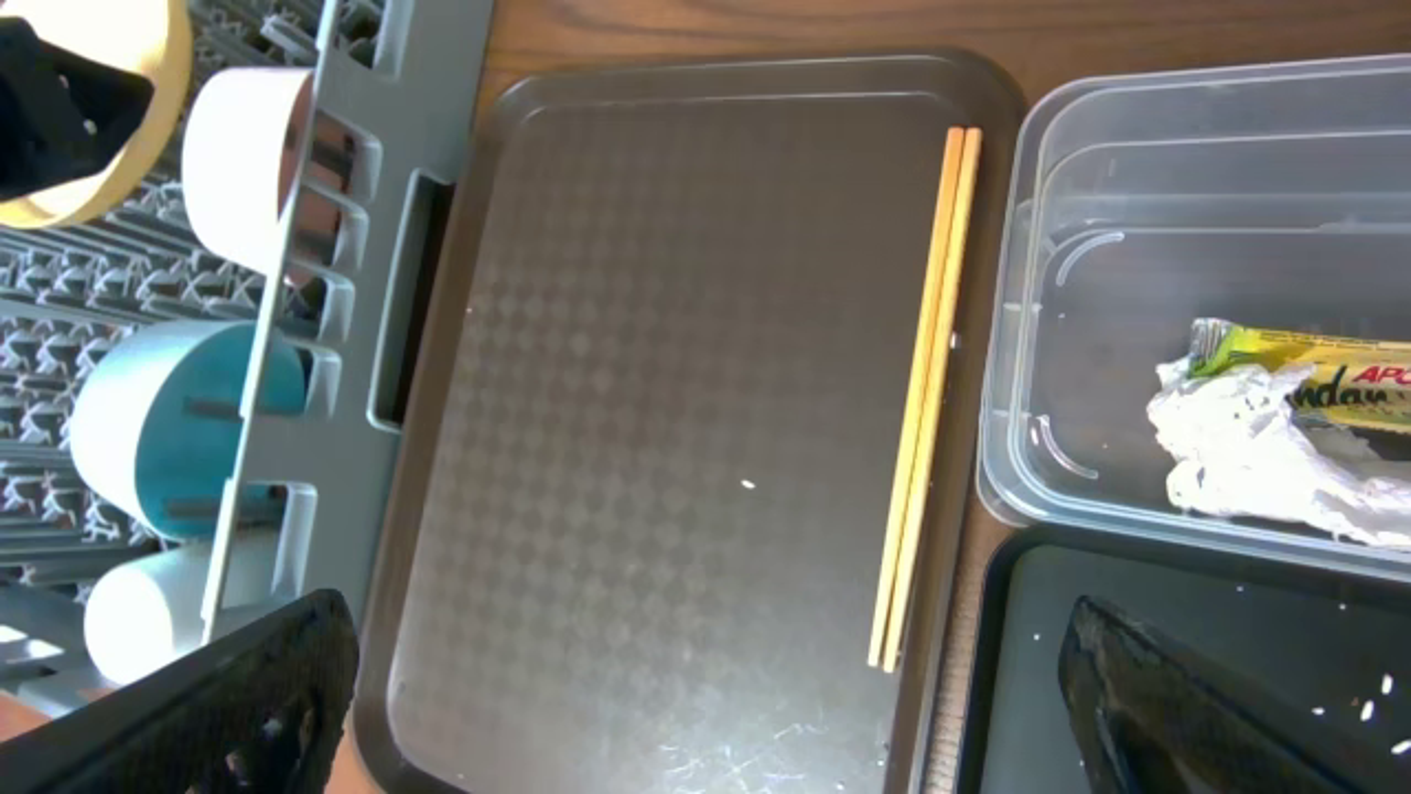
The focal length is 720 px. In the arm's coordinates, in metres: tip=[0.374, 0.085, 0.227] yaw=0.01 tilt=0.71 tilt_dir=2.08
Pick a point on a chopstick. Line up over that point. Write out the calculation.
Chopstick: at (949, 245)
Going straight down, the gripper lands at: (906, 567)
Gap right in the image ≈ 0.024 m
Gap up in the image ≈ 0.139 m
Image right, in the arm's axes = (cos(yaw), sin(yaw)) = (cos(0.01), sin(0.01)) = (1.000, 0.010)
Image up, in the arm's axes = (-sin(yaw), cos(yaw)) = (-0.010, 1.000)
Move = gap right × image right + gap up × image up = 0.024 × (1.000, 0.010) + 0.139 × (-0.010, 1.000) = (0.023, 0.139) m
Target = tip + move = (0.374, 0.085) + (0.023, 0.139) = (0.397, 0.224) m
Distance to move = √(0.023² + 0.139²) = 0.141 m
Already lined up (within 0.02 m)? 0.141 ≥ 0.02, so no
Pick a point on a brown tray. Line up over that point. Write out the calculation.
Brown tray: at (625, 583)
Going straight down, the gripper lands at: (906, 567)
Gap right in the image ≈ -0.135 m
Gap up in the image ≈ -0.012 m
Image right, in the arm's axes = (cos(yaw), sin(yaw)) = (cos(0.01), sin(0.01)) = (1.000, 0.010)
Image up, in the arm's axes = (-sin(yaw), cos(yaw)) = (-0.010, 1.000)
Move = gap right × image right + gap up × image up = -0.135 × (1.000, 0.010) + (-0.012) × (-0.010, 1.000) = (-0.135, -0.013) m
Target = tip + move = (0.374, 0.085) + (-0.135, -0.013) = (0.239, 0.072) m
Distance to move = √((-0.135)² + (-0.013)²) = 0.136 m
Already lined up (within 0.02 m)? 0.136 ≥ 0.02, so no
